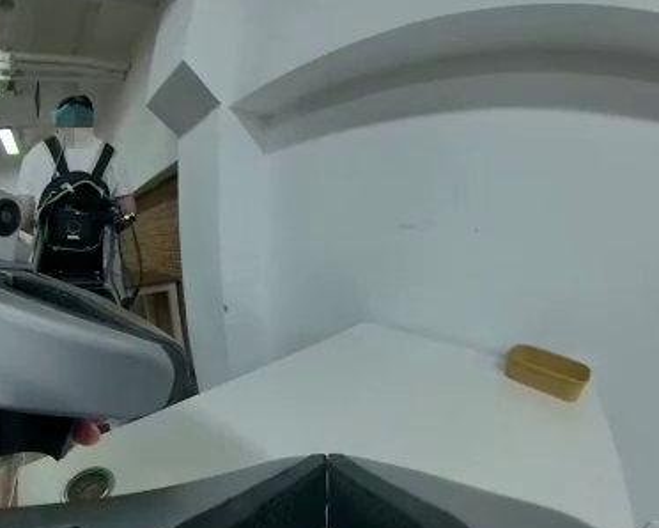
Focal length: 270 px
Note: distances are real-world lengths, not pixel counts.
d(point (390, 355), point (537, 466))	37.1 centimetres
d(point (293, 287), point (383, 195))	48.1 centimetres
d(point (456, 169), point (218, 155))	81.5 centimetres
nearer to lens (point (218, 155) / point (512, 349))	point (512, 349)
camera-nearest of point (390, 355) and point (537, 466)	point (537, 466)
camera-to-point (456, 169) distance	64.2 centimetres
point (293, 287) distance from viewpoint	102.5 centimetres
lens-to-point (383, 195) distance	77.4 centimetres
